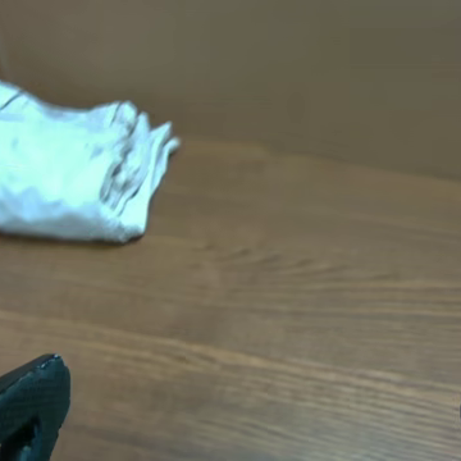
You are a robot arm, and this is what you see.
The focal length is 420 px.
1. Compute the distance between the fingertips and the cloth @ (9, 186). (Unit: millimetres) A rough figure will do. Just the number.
335
